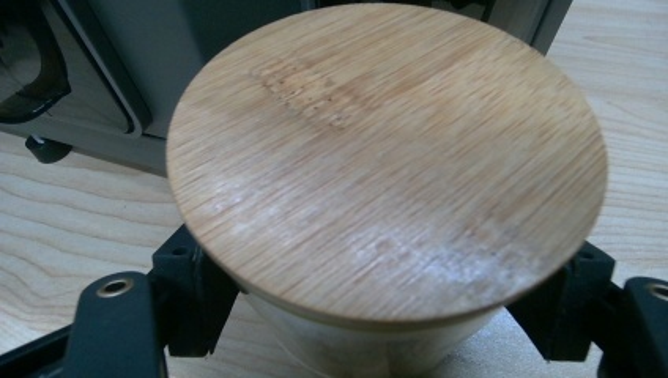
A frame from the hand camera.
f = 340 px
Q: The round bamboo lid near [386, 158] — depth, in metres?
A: 0.043 metres
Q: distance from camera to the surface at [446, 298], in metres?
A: 0.034 metres
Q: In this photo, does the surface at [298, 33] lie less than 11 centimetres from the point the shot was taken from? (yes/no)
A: Yes
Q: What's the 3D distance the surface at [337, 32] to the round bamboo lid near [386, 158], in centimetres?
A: 2.7 centimetres
